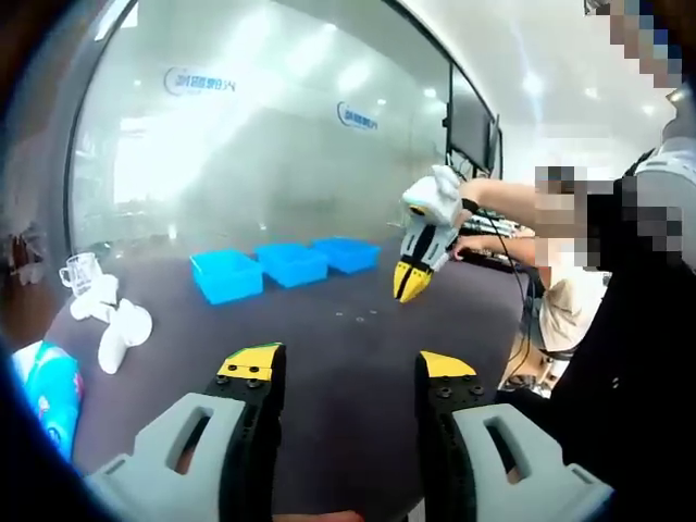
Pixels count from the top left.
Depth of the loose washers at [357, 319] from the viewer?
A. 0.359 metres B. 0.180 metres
A.
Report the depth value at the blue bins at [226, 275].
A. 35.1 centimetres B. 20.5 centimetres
A.
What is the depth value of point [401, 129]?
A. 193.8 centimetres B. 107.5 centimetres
B.
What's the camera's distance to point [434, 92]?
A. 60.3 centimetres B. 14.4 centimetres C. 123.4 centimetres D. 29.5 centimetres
C.
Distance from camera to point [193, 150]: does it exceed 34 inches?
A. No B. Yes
A.
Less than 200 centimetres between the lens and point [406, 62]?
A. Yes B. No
A.
